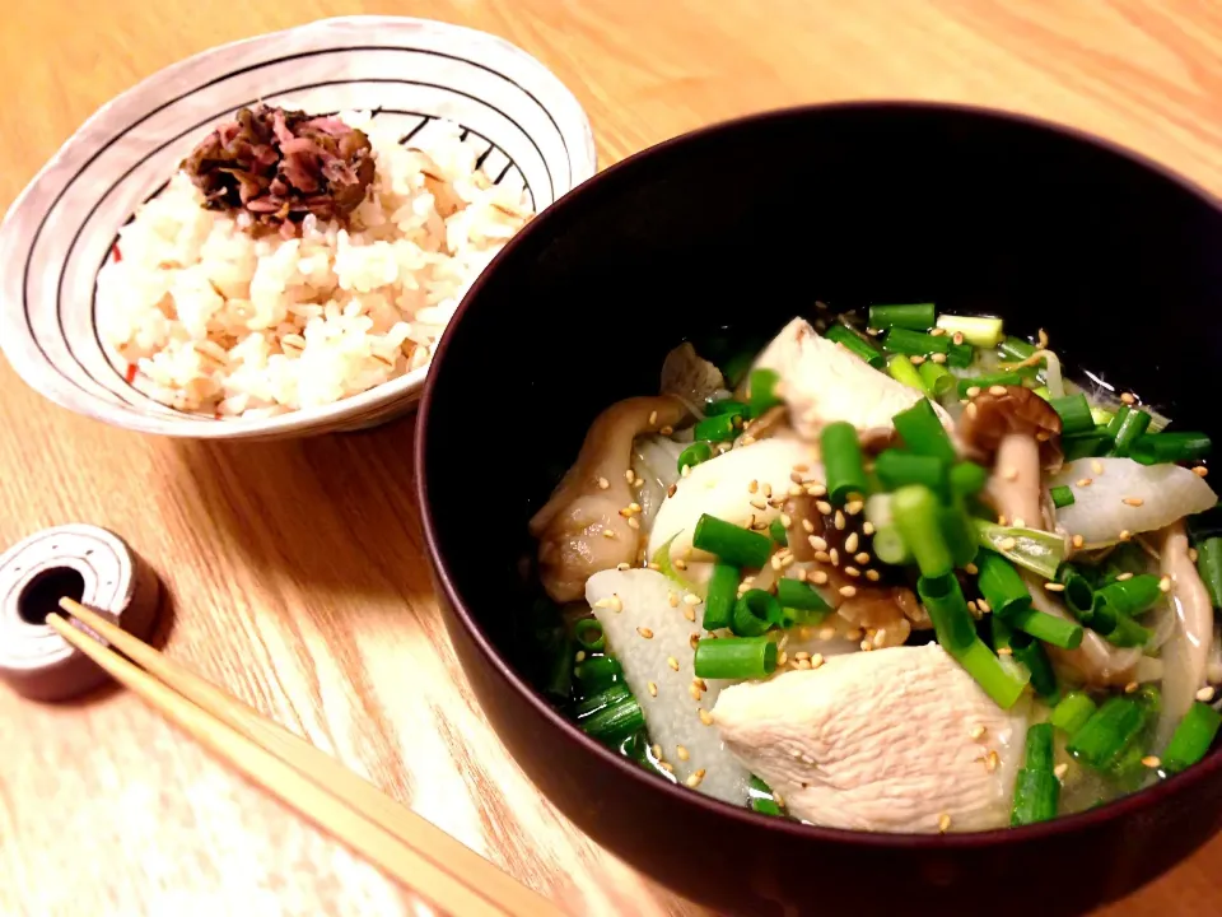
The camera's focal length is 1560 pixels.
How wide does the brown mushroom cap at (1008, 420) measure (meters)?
0.016 m
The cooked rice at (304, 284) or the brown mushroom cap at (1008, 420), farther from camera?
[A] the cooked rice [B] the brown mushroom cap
A
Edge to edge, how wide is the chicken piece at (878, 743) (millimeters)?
27 mm
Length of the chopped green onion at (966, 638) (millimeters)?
24 mm
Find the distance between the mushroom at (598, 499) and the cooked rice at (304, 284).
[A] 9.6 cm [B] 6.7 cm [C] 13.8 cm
A
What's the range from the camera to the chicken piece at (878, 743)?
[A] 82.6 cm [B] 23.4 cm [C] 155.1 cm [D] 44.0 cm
B
